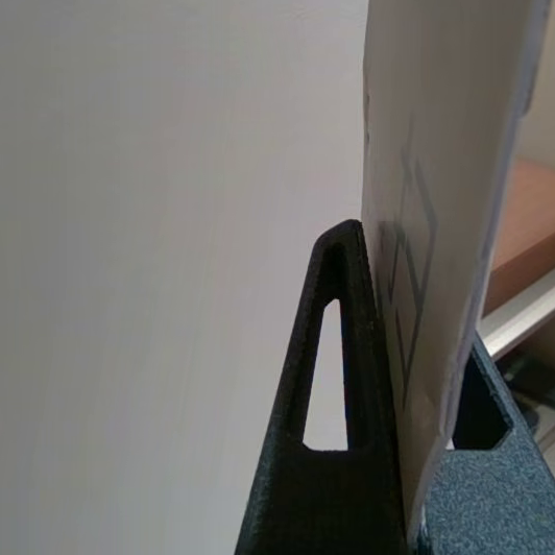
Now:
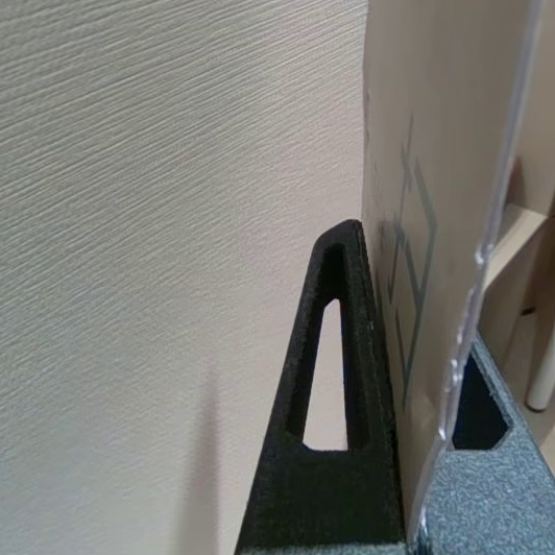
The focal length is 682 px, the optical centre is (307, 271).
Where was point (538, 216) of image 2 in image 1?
out of view
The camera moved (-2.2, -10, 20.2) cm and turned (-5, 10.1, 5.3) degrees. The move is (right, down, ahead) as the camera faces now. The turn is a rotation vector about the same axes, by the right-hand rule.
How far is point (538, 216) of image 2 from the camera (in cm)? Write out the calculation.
Same point in image 1: out of view, so can't triangulate
Estimated depth: about 98.1 cm
